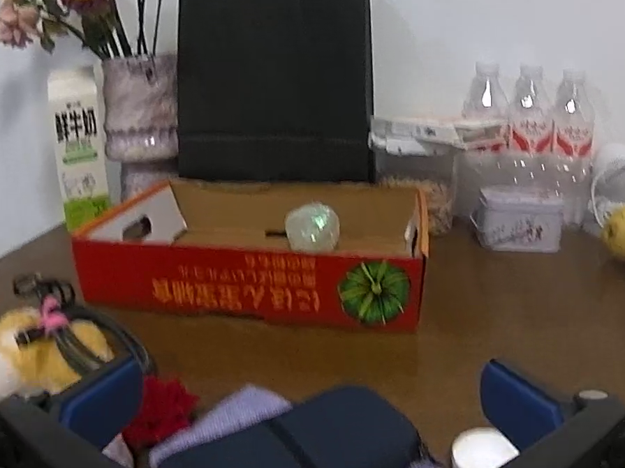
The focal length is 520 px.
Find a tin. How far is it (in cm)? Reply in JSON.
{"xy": [518, 217], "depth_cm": 58.8}
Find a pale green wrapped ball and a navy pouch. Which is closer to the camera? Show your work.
Pale green wrapped ball: at (312, 226), depth ≈ 55.8 cm
Navy pouch: at (291, 448), depth ≈ 24.9 cm
Compare the depths: 24.9 < 55.8
Answer: navy pouch
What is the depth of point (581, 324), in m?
0.423
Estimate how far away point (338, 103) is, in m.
0.610
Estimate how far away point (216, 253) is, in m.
0.429
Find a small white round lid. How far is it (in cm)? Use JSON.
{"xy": [483, 455], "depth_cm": 26.1}
